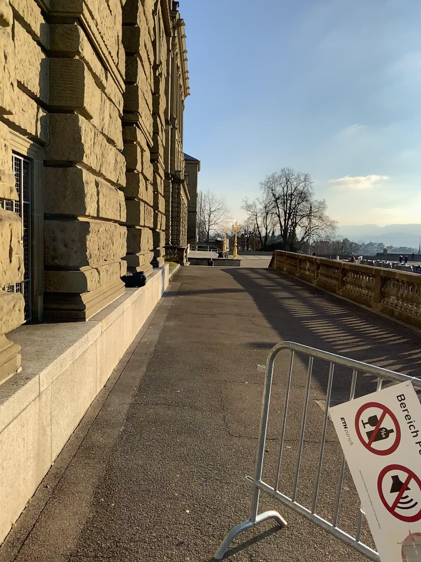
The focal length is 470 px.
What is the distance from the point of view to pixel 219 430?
3.85 meters

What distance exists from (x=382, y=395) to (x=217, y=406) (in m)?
2.55

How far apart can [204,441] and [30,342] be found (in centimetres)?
151

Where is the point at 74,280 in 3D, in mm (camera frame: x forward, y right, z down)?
(4647, -1355, -2)

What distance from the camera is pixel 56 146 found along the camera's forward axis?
4.49m

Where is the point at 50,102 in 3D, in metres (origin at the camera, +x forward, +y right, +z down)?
(4.37, -1.51, -1.68)

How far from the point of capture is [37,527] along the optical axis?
99.2 inches

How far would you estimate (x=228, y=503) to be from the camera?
2.86 metres

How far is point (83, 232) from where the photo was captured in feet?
15.3

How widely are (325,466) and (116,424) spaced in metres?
1.68

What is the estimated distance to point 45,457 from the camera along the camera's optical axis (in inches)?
115

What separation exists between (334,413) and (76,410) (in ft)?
6.77

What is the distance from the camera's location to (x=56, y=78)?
4.38 metres

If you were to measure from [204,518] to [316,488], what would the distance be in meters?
0.84

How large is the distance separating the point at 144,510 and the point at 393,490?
1.49 m

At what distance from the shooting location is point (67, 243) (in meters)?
4.58

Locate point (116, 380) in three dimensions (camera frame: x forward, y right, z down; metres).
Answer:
(4.92, -0.99, 1.04)

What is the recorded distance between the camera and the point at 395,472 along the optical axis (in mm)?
1909
